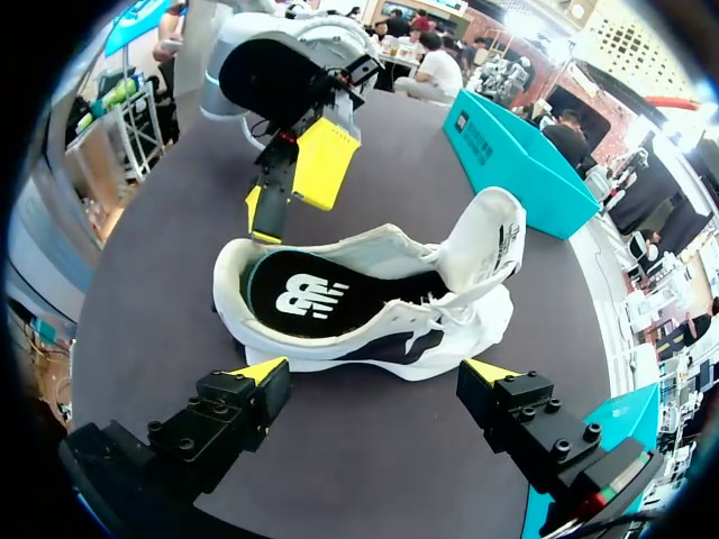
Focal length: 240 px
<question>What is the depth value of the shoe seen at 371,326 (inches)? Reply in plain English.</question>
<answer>The z-distance from the camera to the shoe seen at 371,326 is 5.3 inches.</answer>
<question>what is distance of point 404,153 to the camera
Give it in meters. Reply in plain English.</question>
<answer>Point 404,153 is at a depth of 0.426 meters.</answer>
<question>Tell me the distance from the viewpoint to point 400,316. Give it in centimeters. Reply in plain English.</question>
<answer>In camera coordinates, point 400,316 has a depth of 13.8 centimeters.</answer>
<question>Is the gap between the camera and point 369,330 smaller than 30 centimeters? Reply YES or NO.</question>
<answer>YES</answer>
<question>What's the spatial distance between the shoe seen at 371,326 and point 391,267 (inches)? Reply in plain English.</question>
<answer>In the real scene, the shoe seen at 371,326 and point 391,267 are separated by 2.3 inches, point to point.</answer>
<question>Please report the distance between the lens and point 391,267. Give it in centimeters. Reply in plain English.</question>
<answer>From where the picture was taken, point 391,267 is about 17.9 centimeters away.</answer>
